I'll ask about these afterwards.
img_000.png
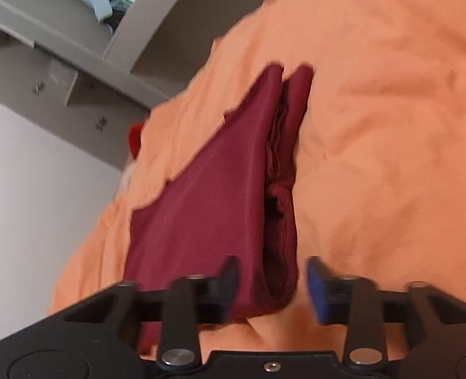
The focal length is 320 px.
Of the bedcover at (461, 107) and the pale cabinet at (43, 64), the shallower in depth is the bedcover.
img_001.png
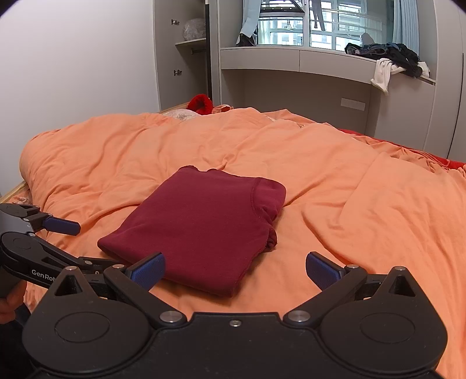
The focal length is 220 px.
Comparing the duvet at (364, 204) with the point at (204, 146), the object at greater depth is the point at (204, 146).
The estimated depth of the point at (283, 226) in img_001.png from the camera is 325 millimeters.
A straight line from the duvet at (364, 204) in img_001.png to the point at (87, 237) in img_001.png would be 496 millimeters long.
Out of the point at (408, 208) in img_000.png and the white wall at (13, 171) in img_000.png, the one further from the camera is the white wall at (13, 171) in img_000.png.
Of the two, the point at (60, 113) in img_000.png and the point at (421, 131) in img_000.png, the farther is the point at (60, 113) in img_000.png.
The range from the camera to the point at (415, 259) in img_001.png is 224 millimeters.
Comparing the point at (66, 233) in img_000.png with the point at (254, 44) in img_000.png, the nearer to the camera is the point at (254, 44) in img_000.png.
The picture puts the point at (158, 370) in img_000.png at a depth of 55 millimeters.
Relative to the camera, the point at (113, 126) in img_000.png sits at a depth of 2230 millimeters.
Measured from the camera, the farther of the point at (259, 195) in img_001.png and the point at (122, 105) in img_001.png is the point at (122, 105) in img_001.png.
